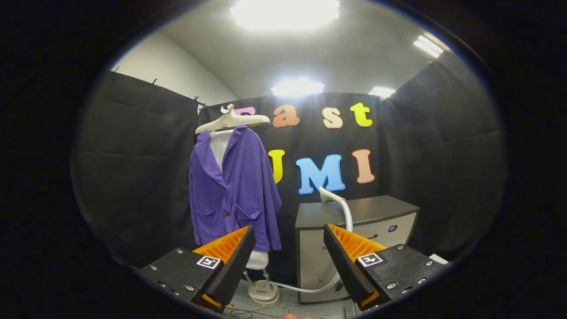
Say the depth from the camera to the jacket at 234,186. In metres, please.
0.512 metres.
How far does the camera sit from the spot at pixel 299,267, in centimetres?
47.1 centimetres.
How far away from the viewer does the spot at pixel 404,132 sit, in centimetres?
87.8 centimetres.
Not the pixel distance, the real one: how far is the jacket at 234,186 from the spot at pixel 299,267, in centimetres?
47.9 centimetres.
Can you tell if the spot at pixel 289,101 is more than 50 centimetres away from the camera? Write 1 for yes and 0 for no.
1
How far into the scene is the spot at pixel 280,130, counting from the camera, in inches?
45.8 inches.
